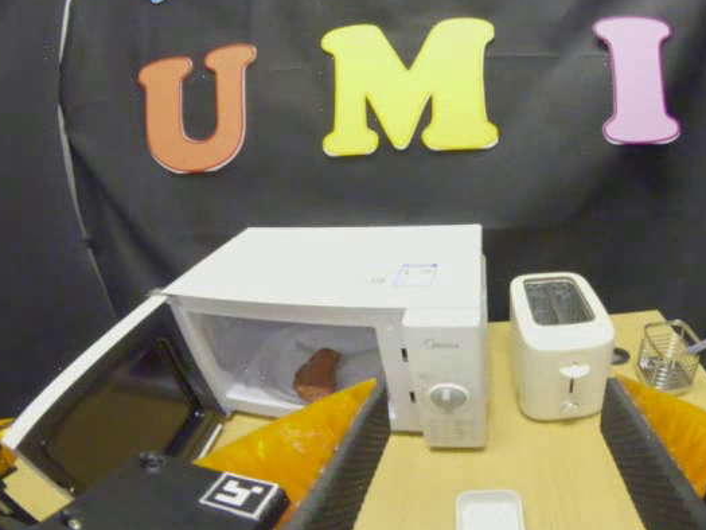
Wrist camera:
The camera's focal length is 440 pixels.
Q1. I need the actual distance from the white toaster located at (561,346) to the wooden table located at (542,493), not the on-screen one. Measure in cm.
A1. about 21.9 cm

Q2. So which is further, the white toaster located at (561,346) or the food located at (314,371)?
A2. the food

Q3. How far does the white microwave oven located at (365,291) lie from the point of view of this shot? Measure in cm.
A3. about 50.4 cm

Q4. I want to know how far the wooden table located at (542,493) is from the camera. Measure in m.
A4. about 0.419 m

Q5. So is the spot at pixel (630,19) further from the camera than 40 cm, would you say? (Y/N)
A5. Y

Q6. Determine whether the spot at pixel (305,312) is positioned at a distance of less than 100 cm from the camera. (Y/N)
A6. Y

